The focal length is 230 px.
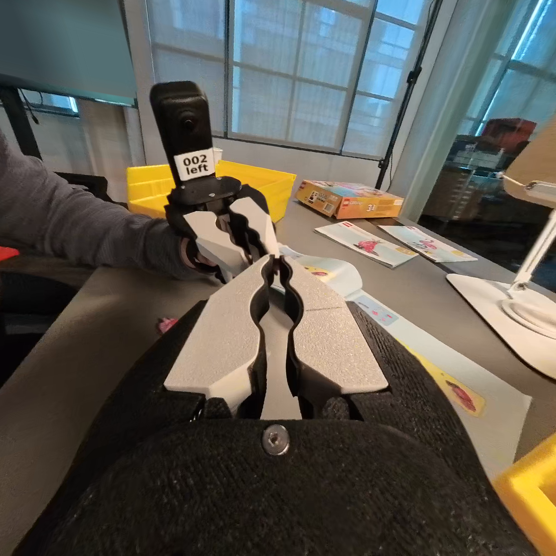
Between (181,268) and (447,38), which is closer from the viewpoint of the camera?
(181,268)

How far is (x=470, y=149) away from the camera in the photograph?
3060 mm

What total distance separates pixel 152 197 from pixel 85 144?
2.822 meters

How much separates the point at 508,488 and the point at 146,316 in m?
0.293

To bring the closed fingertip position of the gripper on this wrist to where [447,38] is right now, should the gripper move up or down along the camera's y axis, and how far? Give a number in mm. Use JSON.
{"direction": "up", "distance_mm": 2714}

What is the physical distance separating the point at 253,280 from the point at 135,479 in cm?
7.5

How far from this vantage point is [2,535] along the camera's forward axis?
11.3 centimetres

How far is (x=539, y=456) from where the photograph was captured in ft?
0.357

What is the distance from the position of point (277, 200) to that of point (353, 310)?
17.21 inches

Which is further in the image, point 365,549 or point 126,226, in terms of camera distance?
point 126,226

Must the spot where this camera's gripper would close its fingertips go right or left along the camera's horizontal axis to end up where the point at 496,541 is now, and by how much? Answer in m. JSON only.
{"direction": "right", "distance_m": 0.036}

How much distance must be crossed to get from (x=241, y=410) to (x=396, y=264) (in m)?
0.374

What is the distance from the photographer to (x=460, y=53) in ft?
8.343

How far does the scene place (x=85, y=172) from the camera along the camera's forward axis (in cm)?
244.3

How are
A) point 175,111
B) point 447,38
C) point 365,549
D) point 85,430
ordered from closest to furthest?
1. point 365,549
2. point 85,430
3. point 175,111
4. point 447,38

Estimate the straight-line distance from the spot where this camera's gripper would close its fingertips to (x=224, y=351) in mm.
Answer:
89

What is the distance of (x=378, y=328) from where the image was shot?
83mm

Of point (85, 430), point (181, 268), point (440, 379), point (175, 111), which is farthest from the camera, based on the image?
point (181, 268)

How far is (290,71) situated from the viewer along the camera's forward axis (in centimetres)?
260.8

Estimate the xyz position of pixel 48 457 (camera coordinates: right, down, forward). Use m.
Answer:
(-0.138, 0.108, 0.140)

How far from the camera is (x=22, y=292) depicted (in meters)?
0.380

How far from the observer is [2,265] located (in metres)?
1.426

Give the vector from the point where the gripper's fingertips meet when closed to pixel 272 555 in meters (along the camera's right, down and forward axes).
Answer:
(-0.001, 0.057, -0.117)

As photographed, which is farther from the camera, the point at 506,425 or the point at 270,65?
the point at 270,65

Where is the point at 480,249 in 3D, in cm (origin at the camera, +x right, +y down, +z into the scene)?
(254.5, -36.2, 293.1)

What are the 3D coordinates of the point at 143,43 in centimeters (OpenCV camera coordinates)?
(-126.0, -220.7, 219.0)

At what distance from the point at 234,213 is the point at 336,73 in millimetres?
3490
